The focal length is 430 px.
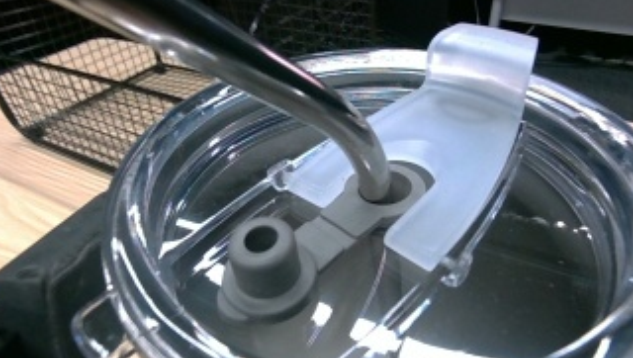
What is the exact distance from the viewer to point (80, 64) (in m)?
0.625

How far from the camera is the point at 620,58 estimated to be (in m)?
1.875

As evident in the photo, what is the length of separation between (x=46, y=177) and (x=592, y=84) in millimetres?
1996

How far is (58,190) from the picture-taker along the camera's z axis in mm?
383

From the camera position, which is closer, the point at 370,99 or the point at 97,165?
the point at 370,99

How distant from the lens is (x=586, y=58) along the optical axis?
6.420 feet

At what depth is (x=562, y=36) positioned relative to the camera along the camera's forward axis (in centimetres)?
197.7

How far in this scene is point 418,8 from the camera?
183.4 cm

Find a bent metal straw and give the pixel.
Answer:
[206,40]

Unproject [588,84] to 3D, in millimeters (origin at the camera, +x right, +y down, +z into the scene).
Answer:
(1145, -400, 1760)

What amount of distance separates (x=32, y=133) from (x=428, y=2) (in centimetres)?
168.4

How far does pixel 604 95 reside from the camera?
1681mm

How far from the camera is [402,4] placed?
1890 mm

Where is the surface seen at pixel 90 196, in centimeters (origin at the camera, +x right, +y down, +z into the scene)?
(-19.4, 1.5, 37.3)

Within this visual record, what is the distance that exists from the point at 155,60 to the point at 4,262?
375mm

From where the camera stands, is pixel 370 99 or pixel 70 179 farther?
pixel 70 179

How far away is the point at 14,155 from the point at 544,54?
7.224 feet
